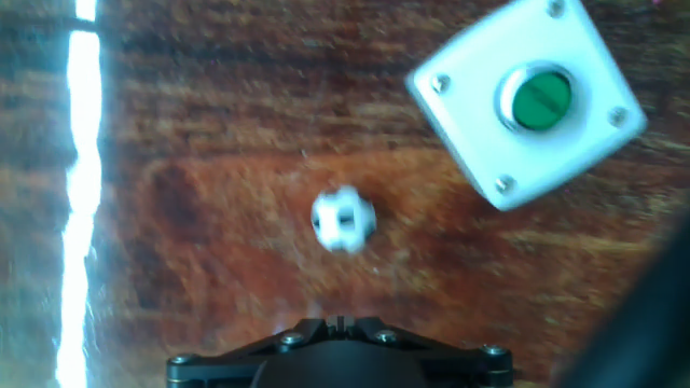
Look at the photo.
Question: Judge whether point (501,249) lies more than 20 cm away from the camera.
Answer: Yes.

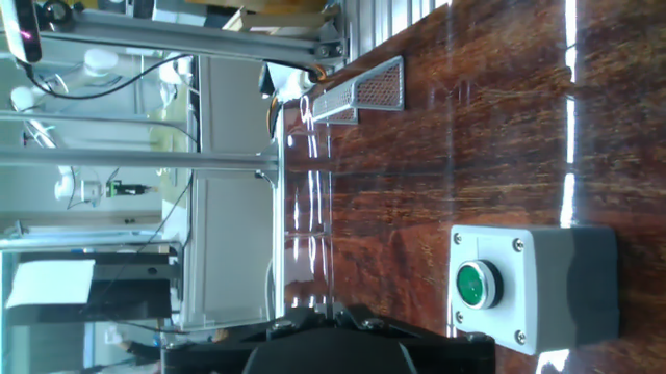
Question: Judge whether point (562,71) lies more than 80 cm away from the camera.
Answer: No.

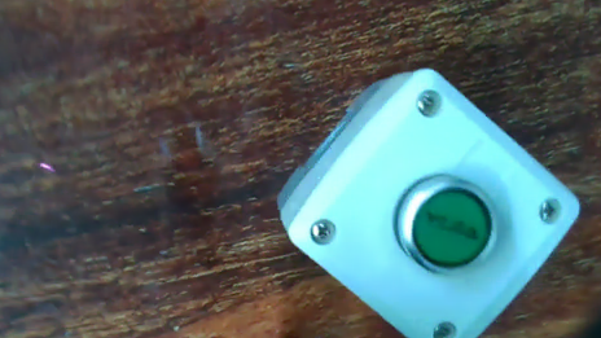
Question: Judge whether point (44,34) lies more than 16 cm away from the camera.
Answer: Yes.

